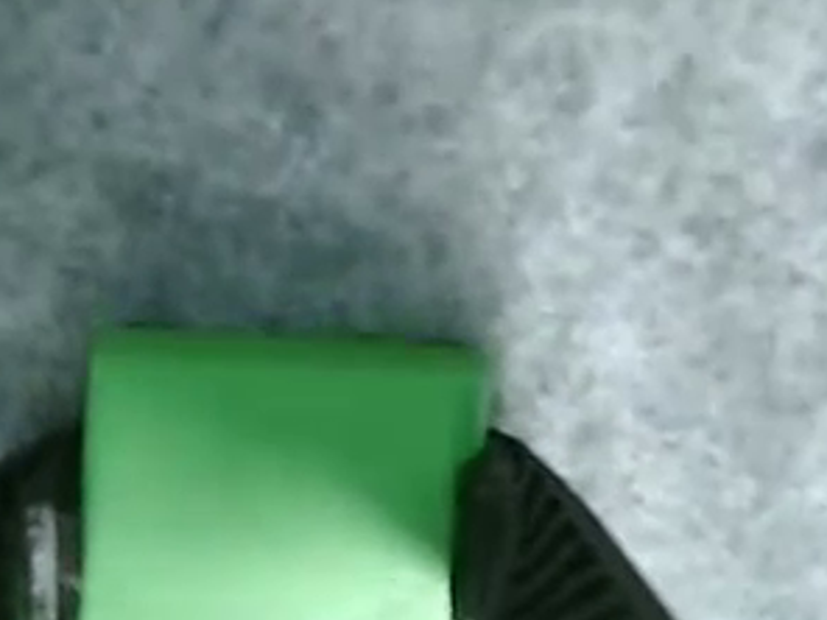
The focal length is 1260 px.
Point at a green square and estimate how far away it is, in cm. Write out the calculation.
Position in the image: (269, 473)
Endpoints: (85, 522), (451, 544)
Size in the image = √((451 − 85)² + (544 − 522)²) = 367 px
Real size ≈ 3.4 cm
Distance = focal length × real size ÷ size in the image = 1260 × 3.4 ÷ 367 = 11.7 cm
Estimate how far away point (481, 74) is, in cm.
13.2
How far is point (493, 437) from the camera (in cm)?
12.4
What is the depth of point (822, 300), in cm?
13.6
